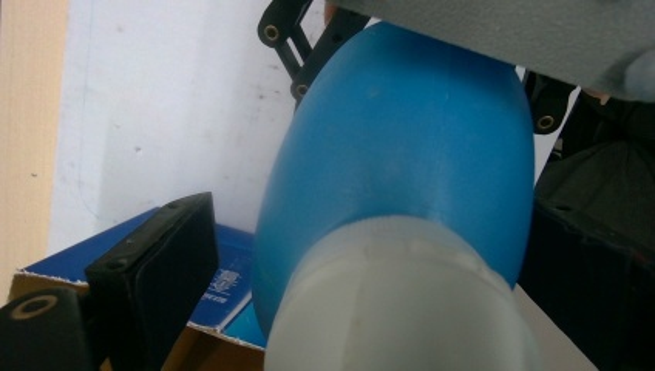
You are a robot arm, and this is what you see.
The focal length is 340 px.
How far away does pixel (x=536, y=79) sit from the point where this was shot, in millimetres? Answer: ~116 millimetres
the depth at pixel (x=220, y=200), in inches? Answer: ~14.6 inches
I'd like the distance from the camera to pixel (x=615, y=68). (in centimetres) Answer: ~6.0 centimetres
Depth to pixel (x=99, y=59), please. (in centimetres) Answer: ~34.2 centimetres
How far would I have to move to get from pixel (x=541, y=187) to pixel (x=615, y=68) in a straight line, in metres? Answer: ~0.474 metres
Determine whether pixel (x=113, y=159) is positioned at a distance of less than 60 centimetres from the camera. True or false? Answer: True
